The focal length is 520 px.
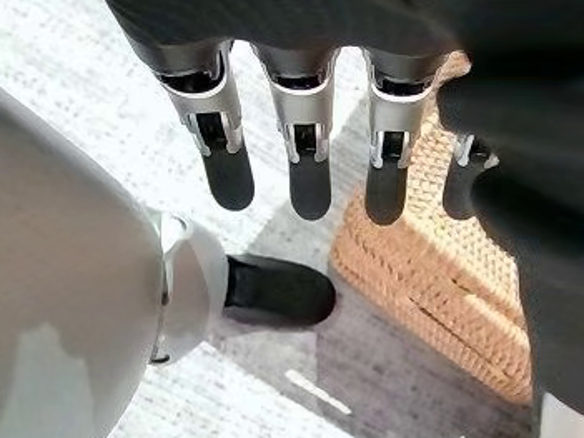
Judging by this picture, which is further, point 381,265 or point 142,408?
point 142,408

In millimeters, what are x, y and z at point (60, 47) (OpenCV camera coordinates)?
(-230, -166, 593)

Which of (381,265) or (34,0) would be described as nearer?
(381,265)

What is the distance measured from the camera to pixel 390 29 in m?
0.08

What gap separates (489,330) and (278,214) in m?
0.28

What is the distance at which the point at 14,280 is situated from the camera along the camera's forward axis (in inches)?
5.18

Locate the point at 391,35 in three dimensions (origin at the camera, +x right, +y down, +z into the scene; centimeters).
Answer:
(1.5, -2.6, 8.2)

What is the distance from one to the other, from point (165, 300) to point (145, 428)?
32.6 cm

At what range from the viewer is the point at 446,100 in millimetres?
69

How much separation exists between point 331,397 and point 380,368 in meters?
0.06

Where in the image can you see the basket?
(436,282)

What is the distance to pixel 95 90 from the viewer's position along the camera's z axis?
1.916 feet

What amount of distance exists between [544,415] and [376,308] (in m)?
0.49

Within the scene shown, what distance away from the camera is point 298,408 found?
20.48 inches

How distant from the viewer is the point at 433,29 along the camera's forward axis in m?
0.07

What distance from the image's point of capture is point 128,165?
56.7 cm

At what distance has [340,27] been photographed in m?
0.08

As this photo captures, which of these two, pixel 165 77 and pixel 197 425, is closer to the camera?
pixel 165 77
